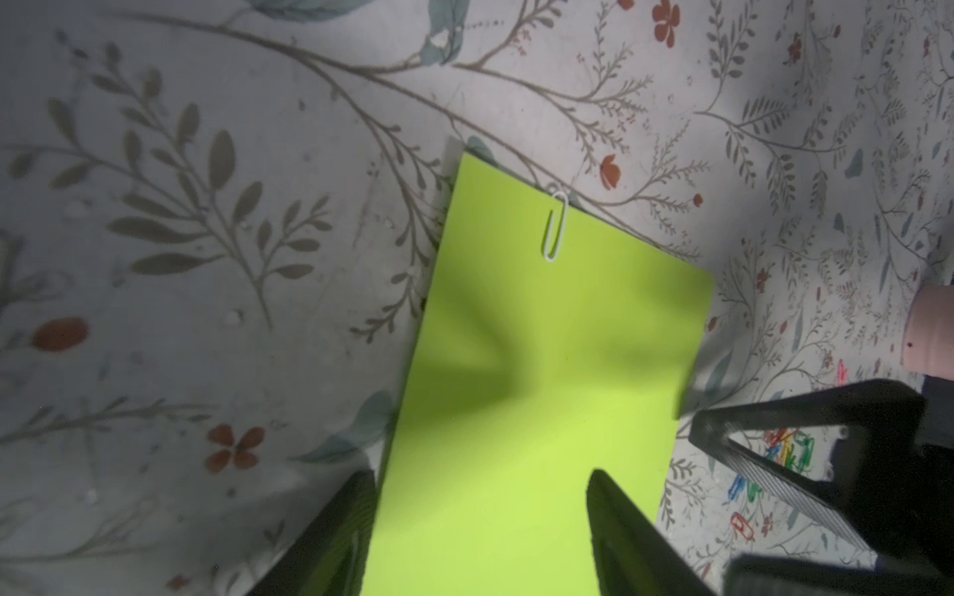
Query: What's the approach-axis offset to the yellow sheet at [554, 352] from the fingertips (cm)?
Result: About 4.1 cm
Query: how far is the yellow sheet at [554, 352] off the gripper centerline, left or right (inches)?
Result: Right: 1.2 in
